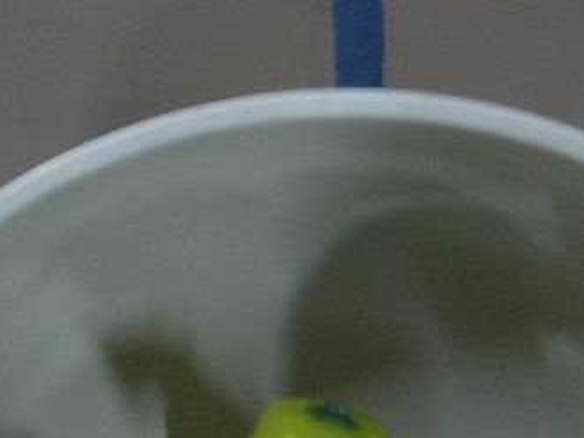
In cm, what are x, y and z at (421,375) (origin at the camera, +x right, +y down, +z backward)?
(2.6, 3.2, -16.7)

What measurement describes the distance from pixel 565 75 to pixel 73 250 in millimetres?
99

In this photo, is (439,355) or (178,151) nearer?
(178,151)

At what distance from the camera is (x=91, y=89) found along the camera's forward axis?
0.16 metres

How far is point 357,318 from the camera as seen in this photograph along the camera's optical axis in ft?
0.54

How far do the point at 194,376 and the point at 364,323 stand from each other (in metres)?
0.04

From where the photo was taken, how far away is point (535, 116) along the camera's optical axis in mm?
165

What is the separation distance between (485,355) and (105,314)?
76 millimetres

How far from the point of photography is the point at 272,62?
16.3 cm

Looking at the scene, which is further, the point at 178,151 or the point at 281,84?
the point at 281,84

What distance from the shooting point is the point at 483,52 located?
0.539ft

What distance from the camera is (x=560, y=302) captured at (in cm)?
16.5

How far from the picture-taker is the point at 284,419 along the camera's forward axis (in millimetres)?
123

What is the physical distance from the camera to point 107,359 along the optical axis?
0.15 metres

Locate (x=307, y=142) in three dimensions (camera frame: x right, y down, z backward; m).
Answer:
(0.003, -0.013, -0.142)

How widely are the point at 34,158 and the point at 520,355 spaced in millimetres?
105

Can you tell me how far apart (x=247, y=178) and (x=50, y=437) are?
0.06m

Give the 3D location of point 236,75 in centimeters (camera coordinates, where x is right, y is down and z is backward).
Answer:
(-1.1, -2.8, -16.3)

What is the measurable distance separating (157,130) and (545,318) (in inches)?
3.39

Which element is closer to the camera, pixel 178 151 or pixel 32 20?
pixel 178 151

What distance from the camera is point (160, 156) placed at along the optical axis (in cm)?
13.5
